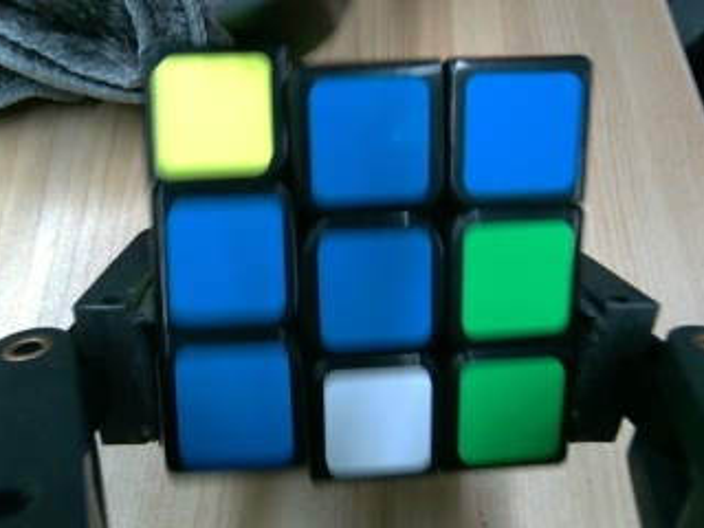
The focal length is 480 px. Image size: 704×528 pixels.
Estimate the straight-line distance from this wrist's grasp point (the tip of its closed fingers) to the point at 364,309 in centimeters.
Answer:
5.6

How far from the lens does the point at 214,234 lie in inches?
2.06

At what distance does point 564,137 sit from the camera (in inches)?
2.19

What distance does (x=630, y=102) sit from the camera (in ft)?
0.552

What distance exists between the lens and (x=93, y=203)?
131 mm

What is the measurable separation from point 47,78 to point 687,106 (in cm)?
19.6

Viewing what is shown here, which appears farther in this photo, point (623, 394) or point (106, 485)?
point (106, 485)

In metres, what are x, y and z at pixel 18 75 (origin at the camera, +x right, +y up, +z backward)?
(-0.093, 0.053, -0.125)

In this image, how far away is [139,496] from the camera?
0.102 metres

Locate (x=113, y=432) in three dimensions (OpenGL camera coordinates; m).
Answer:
(-0.033, -0.024, -0.064)

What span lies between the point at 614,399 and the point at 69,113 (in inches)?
6.31

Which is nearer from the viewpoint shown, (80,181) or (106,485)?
(106,485)

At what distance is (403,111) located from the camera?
0.052 m

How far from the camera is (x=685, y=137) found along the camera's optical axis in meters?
0.164

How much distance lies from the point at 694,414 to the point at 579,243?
21mm

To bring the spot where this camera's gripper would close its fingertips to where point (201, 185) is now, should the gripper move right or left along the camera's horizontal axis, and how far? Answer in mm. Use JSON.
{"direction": "left", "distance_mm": 16}

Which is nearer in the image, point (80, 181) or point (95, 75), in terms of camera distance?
point (95, 75)

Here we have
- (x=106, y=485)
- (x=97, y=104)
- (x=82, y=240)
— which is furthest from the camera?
(x=97, y=104)

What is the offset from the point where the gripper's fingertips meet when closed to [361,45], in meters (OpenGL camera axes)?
(0.004, 0.079, -0.056)

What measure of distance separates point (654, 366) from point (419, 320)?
33mm

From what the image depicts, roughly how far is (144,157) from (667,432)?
5.44 inches

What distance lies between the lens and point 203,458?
0.058 meters

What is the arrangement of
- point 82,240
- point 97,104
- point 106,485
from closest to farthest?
point 106,485, point 82,240, point 97,104

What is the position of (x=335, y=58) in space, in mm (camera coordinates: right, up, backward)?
(-6, 70, -163)

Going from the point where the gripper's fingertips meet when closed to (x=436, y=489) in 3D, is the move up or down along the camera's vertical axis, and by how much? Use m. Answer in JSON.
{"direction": "down", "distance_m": 0.049}

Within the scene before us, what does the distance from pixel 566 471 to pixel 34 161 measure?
0.546ft

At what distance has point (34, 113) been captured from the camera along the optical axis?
0.142 meters
